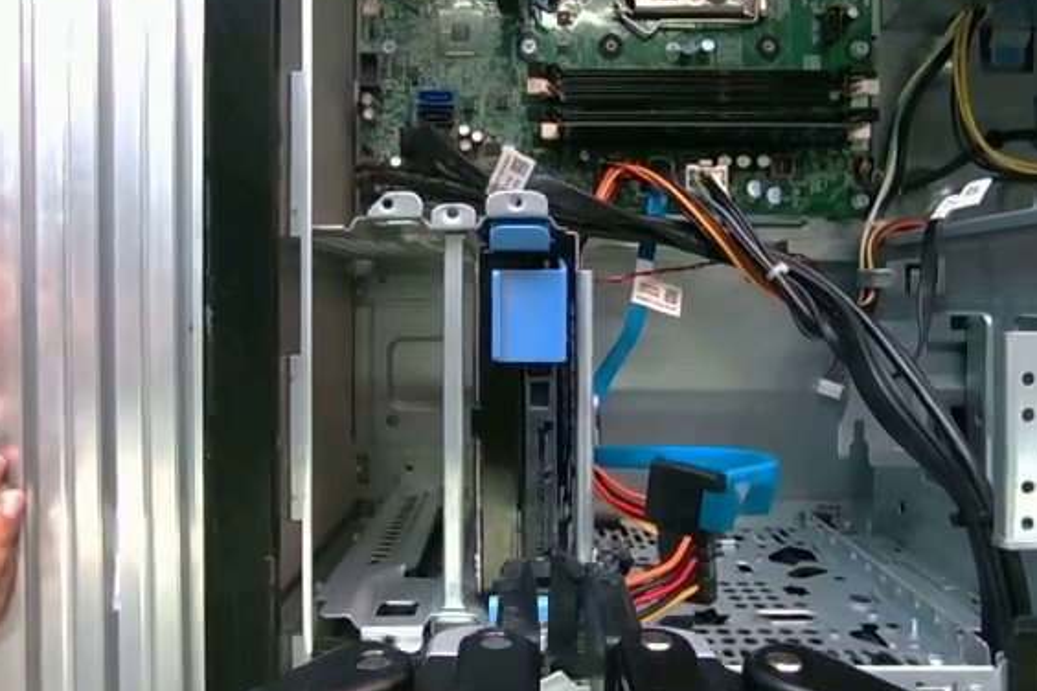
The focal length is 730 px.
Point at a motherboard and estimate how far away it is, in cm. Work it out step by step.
Position in the image: (585, 13)
Opposite edges: (361, 37), (872, 37)
Size in the image = 872 − 361 = 511 px
Actual size ≈ 24.3 cm
Depth = focal length × actual size / size in the image = 730 × 24.3 / 511 = 34.7 cm
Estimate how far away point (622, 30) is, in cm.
34.4
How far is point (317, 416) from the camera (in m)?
0.281
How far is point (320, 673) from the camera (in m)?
0.103
